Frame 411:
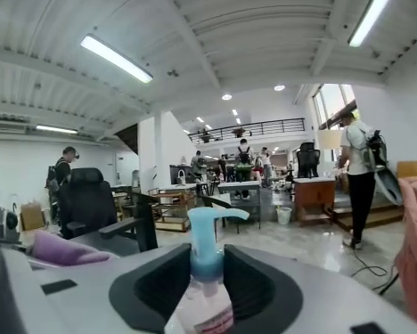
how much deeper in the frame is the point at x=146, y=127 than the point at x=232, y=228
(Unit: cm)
160 cm
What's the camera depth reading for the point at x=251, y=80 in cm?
242 cm
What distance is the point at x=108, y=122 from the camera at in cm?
368 cm
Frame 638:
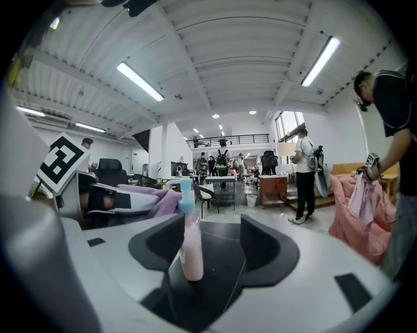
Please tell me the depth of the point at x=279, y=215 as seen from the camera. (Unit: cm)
160 cm
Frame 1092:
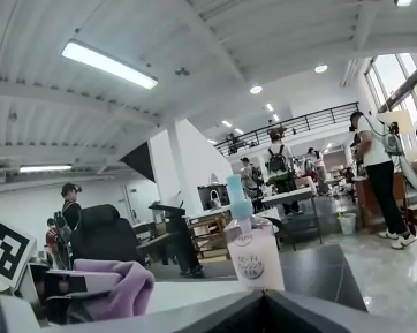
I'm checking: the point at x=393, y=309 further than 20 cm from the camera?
yes
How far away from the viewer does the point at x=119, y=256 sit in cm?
128 cm
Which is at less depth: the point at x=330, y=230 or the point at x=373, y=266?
the point at x=373, y=266
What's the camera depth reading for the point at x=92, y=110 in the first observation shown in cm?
276 cm
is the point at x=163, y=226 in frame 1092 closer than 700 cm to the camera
yes
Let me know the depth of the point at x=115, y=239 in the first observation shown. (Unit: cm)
42 cm
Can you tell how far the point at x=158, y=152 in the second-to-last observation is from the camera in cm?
366 cm
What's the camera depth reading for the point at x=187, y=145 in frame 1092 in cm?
374 cm
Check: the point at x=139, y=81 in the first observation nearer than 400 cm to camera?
yes
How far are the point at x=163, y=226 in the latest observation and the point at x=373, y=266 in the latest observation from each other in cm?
392 cm
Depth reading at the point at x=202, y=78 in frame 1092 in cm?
288 cm
